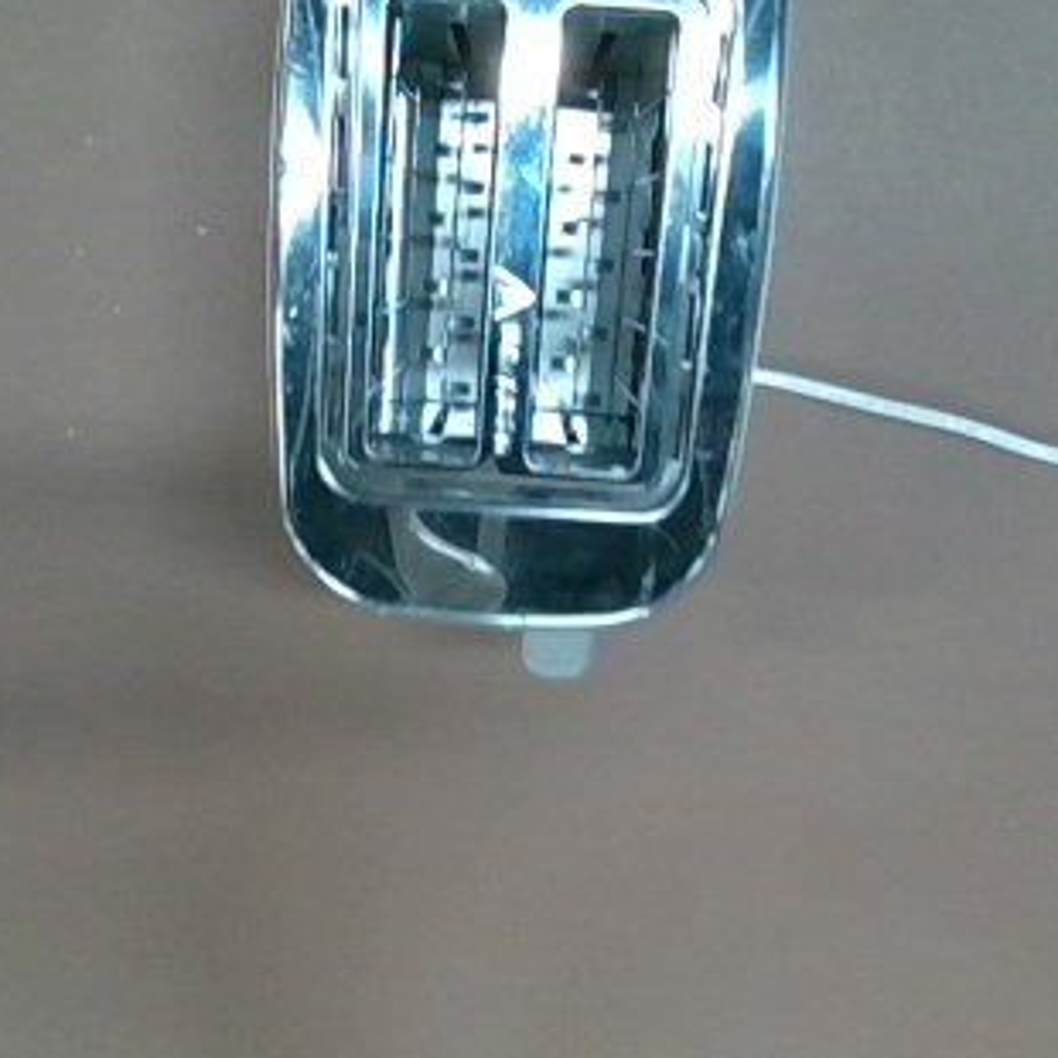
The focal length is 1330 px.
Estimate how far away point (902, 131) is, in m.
0.56
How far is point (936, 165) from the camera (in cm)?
56.1
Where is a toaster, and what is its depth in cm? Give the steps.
Pixel: (523, 223)
Opposite edges: (270, 217), (771, 243)
Size in the image = √((771 − 270)² + (243 − 217)²) = 502 px
Real size ≈ 15.4 cm
Depth = focal length × real size ÷ size in the image = 1330 × 15.4 ÷ 502 = 40.8 cm
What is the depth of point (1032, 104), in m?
0.55
